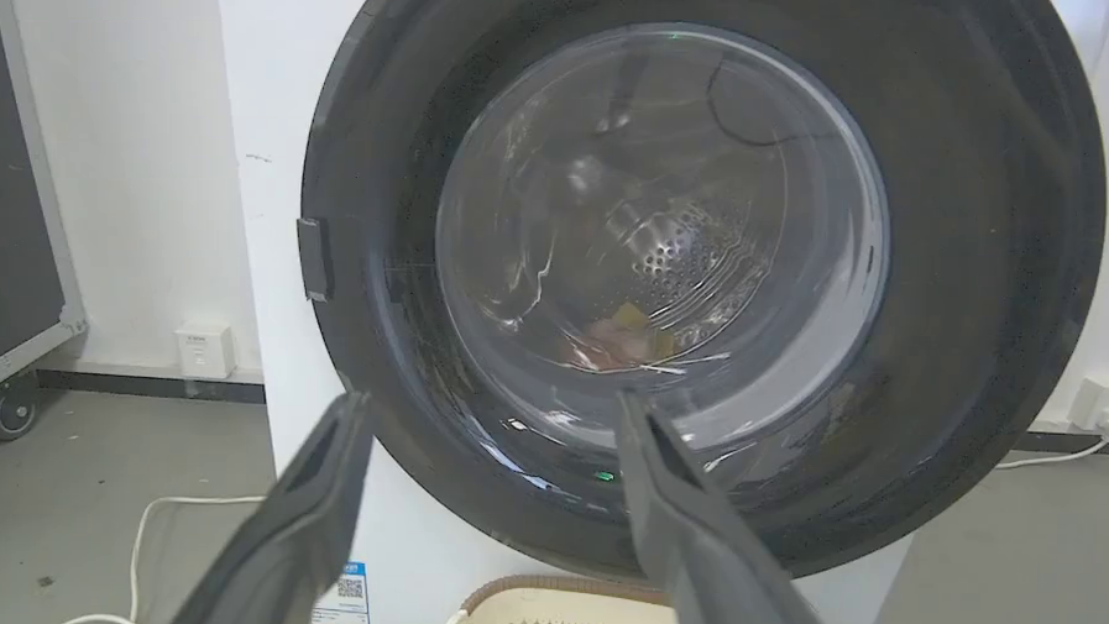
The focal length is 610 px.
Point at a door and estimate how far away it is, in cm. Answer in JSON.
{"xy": [984, 250], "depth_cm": 37.9}
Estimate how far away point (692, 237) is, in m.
0.484
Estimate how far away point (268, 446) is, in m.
1.071
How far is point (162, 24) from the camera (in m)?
0.924
